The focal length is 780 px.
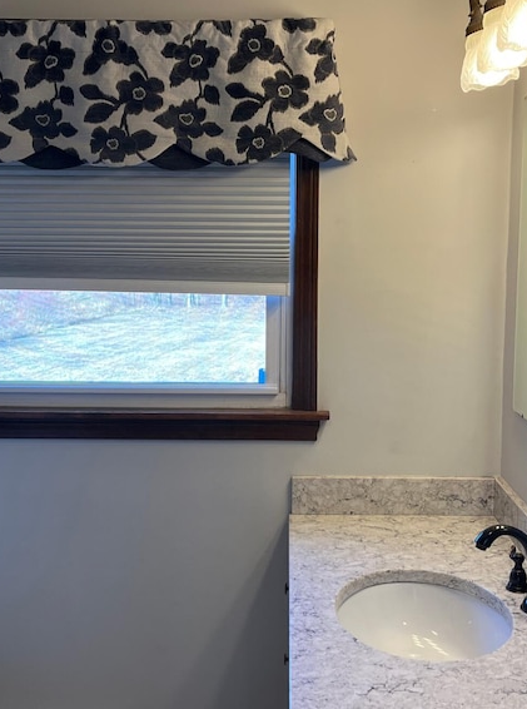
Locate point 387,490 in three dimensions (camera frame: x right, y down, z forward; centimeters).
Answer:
(33, 36, 207)

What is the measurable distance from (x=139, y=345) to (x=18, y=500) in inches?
21.0

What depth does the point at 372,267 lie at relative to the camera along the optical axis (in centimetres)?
201

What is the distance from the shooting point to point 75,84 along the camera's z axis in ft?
6.19

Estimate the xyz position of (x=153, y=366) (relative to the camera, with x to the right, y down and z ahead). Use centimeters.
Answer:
(-30, 3, 211)

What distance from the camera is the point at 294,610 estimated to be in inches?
59.3

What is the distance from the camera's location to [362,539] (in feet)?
6.20

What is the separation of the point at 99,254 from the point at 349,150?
0.68m

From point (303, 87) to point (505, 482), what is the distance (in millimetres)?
1113

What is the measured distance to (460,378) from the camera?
2.04 m

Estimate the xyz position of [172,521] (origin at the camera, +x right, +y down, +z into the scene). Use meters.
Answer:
(-0.25, 0.45, 2.10)

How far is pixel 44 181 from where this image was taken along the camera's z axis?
198 cm

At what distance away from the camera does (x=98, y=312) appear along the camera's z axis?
2.09 m

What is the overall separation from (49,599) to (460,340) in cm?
131

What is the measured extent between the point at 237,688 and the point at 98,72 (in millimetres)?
1657

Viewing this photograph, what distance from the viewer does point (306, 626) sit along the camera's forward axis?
1.44 metres

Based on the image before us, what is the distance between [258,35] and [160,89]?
0.27m

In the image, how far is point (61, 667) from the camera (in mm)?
2149
